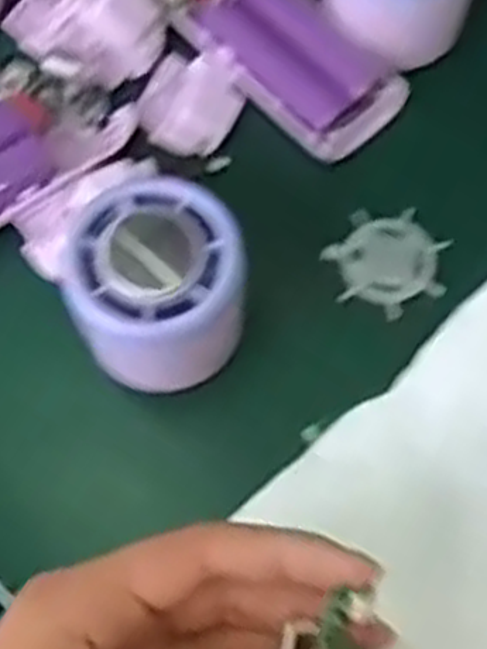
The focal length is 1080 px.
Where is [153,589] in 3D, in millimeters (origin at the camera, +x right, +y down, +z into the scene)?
(-24, 70, 282)

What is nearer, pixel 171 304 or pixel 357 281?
pixel 171 304

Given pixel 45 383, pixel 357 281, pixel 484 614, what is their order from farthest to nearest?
pixel 45 383
pixel 357 281
pixel 484 614

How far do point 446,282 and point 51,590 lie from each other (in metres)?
0.185

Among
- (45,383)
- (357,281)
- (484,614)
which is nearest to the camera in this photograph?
(484,614)

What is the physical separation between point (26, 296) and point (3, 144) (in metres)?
0.057

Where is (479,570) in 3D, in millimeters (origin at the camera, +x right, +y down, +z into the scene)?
(76, 80, 341)

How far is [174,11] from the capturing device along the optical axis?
42.1 cm

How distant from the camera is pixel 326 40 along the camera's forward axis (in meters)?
0.419

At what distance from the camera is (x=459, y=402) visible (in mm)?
365

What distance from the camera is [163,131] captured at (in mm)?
409

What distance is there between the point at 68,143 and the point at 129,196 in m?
0.068

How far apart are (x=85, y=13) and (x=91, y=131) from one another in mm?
44

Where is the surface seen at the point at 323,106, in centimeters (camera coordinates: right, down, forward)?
(3.0, -8.1, 40.4)

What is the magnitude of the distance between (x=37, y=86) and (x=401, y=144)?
0.136m

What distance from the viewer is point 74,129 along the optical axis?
16.02 inches

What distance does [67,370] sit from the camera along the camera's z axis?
437 millimetres

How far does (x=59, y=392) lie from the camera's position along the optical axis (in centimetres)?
43.9

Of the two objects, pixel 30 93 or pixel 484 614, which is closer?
pixel 484 614

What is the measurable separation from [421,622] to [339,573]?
0.222ft

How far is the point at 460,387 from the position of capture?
14.48 inches

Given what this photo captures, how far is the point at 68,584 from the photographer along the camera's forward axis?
0.921 feet
